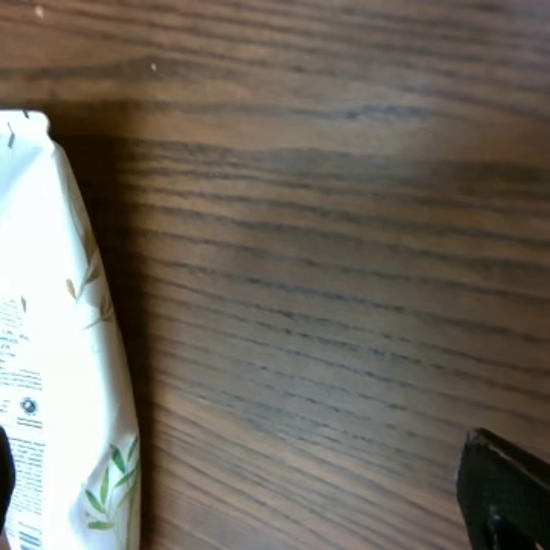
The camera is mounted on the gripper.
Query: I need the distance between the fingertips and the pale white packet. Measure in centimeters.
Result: Close to 10.1 cm.
